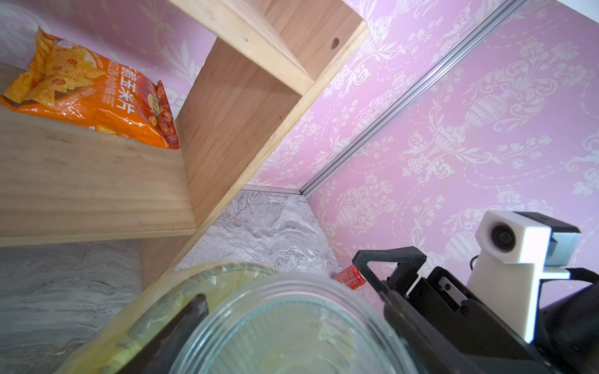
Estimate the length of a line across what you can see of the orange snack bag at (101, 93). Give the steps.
Real span ≈ 8.8 cm
Endpoints: (87, 128), (115, 62)
Apparent span = √((115 - 87)² + (128 - 62)²) = 72 px
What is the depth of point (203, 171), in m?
0.271
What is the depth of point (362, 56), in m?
0.545
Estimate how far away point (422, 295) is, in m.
0.218
